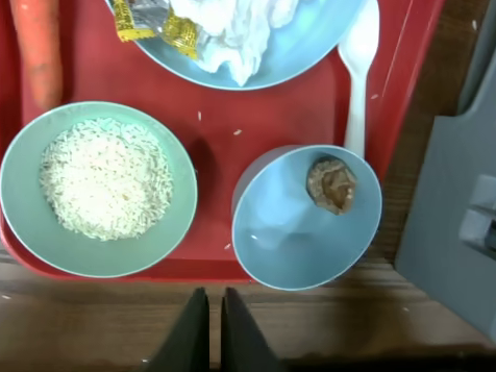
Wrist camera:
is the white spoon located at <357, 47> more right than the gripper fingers yes
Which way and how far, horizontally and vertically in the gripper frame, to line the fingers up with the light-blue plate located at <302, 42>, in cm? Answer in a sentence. To line the gripper up with the light-blue plate located at <302, 42> in its own frame, it should move 6.2 centimeters to the right and 5.8 centimeters up.
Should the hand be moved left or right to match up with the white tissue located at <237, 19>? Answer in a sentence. To grasp the white tissue located at <237, 19>, the jaws have to slide right.
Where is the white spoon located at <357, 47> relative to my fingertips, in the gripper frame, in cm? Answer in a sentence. In the end effector's own frame, reaching the white spoon located at <357, 47> takes a move of 10.4 centimeters to the right, 5.5 centimeters up and 19.7 centimeters forward.
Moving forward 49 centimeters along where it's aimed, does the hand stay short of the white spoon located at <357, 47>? no
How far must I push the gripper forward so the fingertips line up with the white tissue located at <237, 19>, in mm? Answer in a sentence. Only counting the approach direction, the white tissue located at <237, 19> is forward of the fingertip plane by 142 millimeters.
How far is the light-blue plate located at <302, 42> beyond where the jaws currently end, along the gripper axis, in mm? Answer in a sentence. Along the gripper's pointing direction, the light-blue plate located at <302, 42> lies ahead of the fingertips by 195 millimeters.
